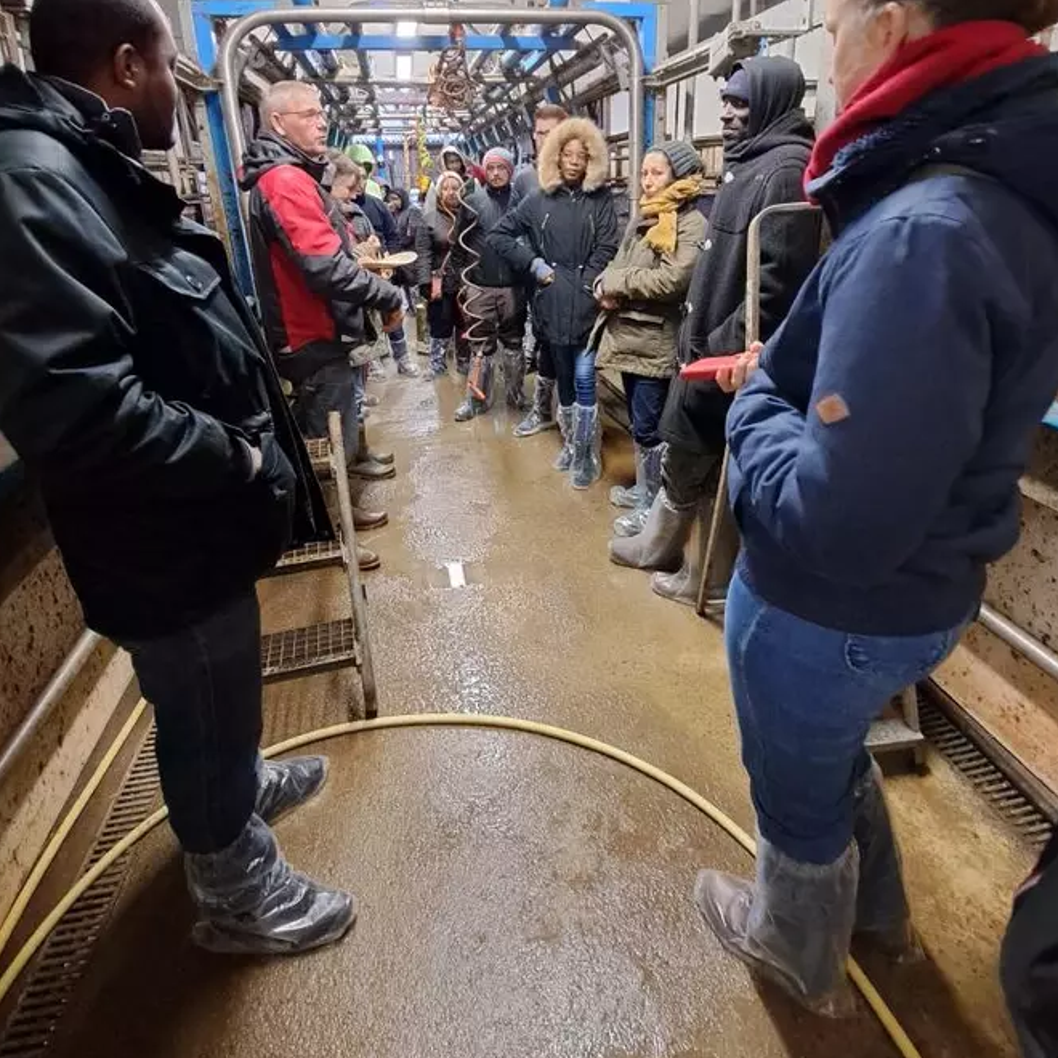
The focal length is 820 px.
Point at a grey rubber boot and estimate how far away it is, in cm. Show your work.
Pixel: (880, 874)
Edges: (871, 760), (896, 961)
Apparent span = √((896 − 871)² + (961 − 760)²) = 203 px
True span ≈ 35.2 cm
Distance from the camera = focal length × true span / apparent span = 820 × 35.2 / 203 = 142.2 cm
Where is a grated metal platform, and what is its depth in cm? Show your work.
Pixel: (310, 650)
Edges: (263, 661), (355, 640)
Apparent span = √((355 − 263)² + (661 − 640)²) = 94 px
True span ≈ 22.9 cm
Distance from the camera = focal length × true span / apparent span = 820 × 22.9 / 94 = 199.8 cm
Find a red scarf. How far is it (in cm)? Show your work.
Pixel: (922, 79)
Edges: (803, 175), (1015, 24)
Apparent span = √((1015 − 803)² + (175 − 24)²) = 260 px
True span ≈ 28.9 cm
Distance from the camera = focal length × true span / apparent span = 820 × 28.9 / 260 = 91.1 cm
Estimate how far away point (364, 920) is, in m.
1.557
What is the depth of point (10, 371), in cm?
103.8
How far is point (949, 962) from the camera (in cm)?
145.8
